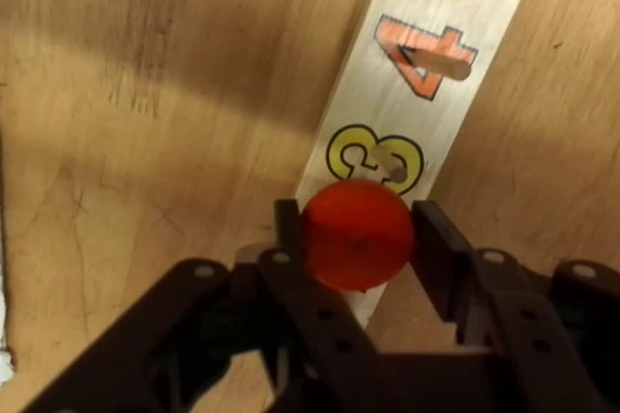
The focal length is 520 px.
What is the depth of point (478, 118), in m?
0.221
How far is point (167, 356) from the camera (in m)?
0.094
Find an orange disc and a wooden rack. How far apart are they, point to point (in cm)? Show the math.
Orange disc: at (358, 234), depth ≈ 15.9 cm
Wooden rack: at (374, 107), depth ≈ 21.5 cm
Difference in the image plane ≈ 4.8 cm
Depth difference = 21.5 - 15.9 = 5.6 cm
Total distance = √(difference in the image plane² + depth difference²) = √(4.8² + 5.6²) = 7.4 cm
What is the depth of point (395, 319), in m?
0.251
